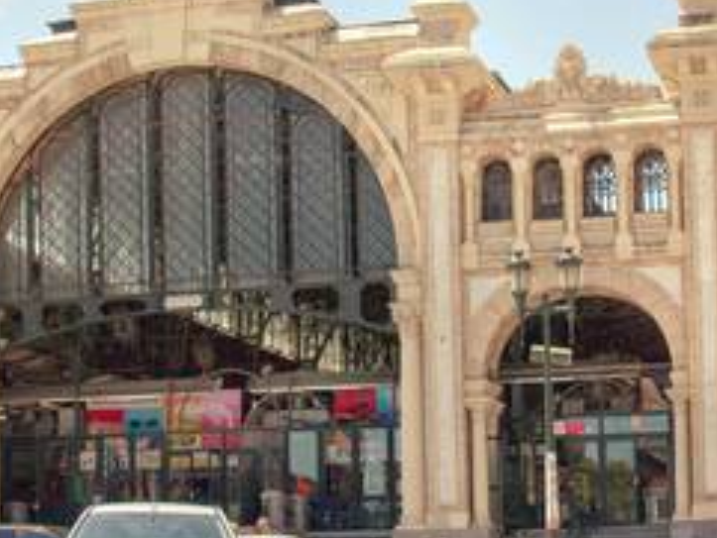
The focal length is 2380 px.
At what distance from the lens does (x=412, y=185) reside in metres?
49.5

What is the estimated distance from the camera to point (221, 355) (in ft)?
176

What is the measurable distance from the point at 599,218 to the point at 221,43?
9.25 meters

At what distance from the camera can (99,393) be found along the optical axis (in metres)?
54.4

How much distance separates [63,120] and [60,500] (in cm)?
860

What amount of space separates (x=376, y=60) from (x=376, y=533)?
391 inches

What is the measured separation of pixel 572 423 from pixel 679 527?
4.23 metres

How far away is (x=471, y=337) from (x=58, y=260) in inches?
401

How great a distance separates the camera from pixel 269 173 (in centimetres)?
5112

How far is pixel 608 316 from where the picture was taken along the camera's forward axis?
50632 mm

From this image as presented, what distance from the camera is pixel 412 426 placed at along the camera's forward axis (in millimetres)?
48943

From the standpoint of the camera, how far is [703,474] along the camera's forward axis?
46509 millimetres

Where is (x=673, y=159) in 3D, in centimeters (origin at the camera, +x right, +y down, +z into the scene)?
(633, -221, 4755)

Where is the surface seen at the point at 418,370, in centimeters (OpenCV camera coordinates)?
(122, 208, 4910)

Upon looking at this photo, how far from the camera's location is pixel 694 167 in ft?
155

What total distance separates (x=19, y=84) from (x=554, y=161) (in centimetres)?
1245

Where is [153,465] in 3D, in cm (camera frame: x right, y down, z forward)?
(-455, 438, 5387)

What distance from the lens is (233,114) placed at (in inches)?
2039
